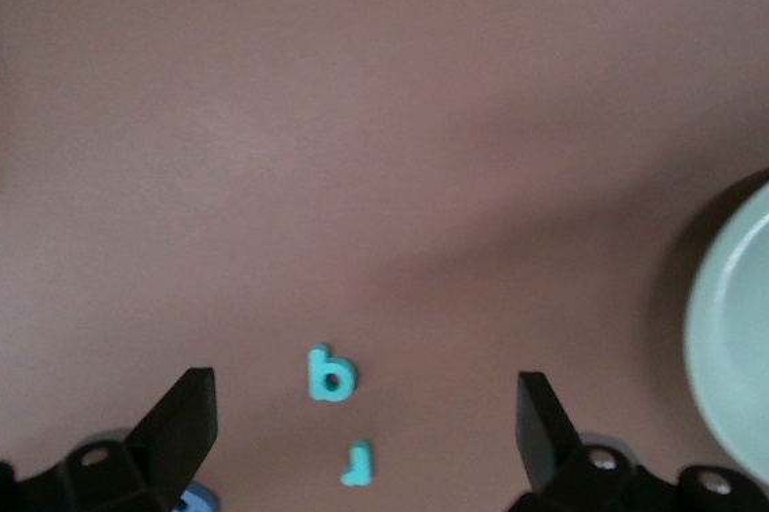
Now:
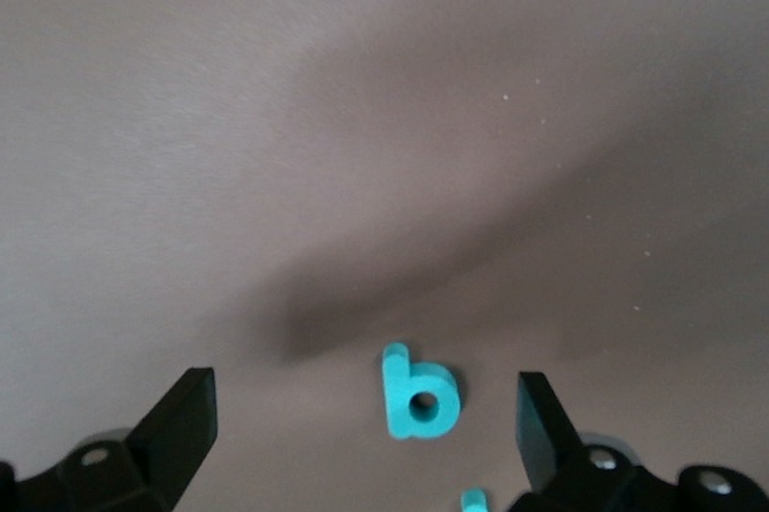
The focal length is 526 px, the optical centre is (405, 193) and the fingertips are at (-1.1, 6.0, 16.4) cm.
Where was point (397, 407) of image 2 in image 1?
[316, 381]
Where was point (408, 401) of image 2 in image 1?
[322, 378]
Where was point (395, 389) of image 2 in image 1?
[315, 370]
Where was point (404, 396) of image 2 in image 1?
[320, 375]
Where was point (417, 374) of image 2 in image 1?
[329, 361]
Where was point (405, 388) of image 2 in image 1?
[321, 369]
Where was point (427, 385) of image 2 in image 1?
[334, 369]
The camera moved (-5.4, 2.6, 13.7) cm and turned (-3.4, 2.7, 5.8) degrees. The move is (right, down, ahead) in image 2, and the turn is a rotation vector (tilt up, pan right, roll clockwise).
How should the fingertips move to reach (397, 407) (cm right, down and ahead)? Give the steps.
In image 1: (316, 381)
Lens distortion: small
With the camera's turn undone = (316, 381) rotated by (3.4, -2.7, -5.8) degrees = (310, 357)
Shift in x = 310 - 397 = -87 px
Pixels from centre = 310 - 405 = -95 px
Depth = (focal length * move right - pixels from centre * move ahead) / shift = (526 * (-5.4) - (-95) * 13.7) / (-87) = (-2840.4 - (-1301.5)) / (-87) = -1538.9 / (-87) = 17.7 cm
Right of the camera = (x - centre x) * depth / focal length = (397 - 405) * 17.7 / 526 = -0.3 cm
Down from the camera = (y - centre y) * depth / focal length = (407 - 193) * 17.7 / 526 = 7.2 cm
From the fingertips = (right, down, depth) - fingertips = (-0.3, 7.2, 17.7) - (-1.1, 6.0, 16.4) = (0.8, 1.2, 1.3) cm
Would closing now pinch that exact spot? maybe
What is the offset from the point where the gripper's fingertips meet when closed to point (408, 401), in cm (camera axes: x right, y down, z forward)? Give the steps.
In image 1: (322, 378)
Lens distortion: small
With the camera's turn undone = (322, 378) rotated by (3.4, -2.7, -5.8) degrees = (316, 353)
Shift in x = 316 - 408 = -92 px
Pixels from centre = 316 - 405 = -89 px
Depth = (focal length * move right - pixels from centre * move ahead) / shift = (526 * (-5.4) - (-89) * 13.7) / (-92) = (-2840.4 - (-1219.3)) / (-92) = -1621.1 / (-92) = 17.6 cm
Right of the camera = (x - centre x) * depth / focal length = (408 - 405) * 17.6 / 526 = 0.1 cm
Down from the camera = (y - centre y) * depth / focal length = (401 - 193) * 17.6 / 526 = 7.0 cm
From the fingertips = (right, down, depth) - fingertips = (0.1, 7.0, 17.6) - (-1.1, 6.0, 16.4) = (1.2, 1.0, 1.2) cm
Would closing now pinch that exact spot? maybe
